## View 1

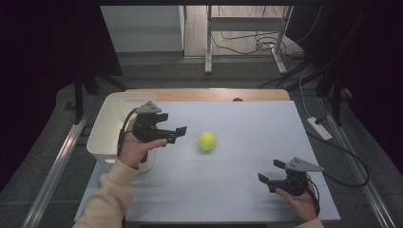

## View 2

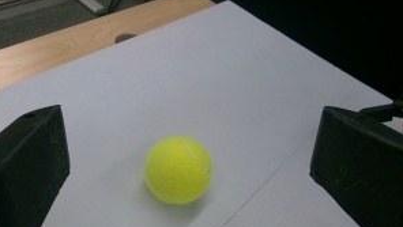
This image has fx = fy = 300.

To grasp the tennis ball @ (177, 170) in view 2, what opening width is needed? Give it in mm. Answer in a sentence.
It measures about 63 mm.
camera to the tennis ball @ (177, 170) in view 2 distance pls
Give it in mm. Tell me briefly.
Estimated at 263 mm.
